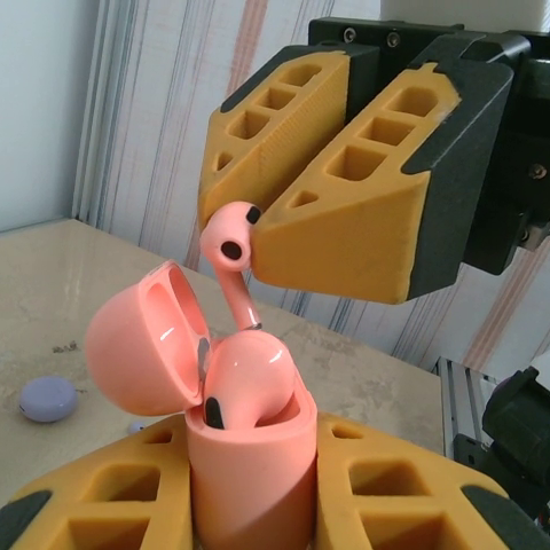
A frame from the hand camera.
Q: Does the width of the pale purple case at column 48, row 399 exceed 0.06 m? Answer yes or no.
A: no
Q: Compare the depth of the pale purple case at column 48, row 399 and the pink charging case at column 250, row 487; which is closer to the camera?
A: That's the pink charging case.
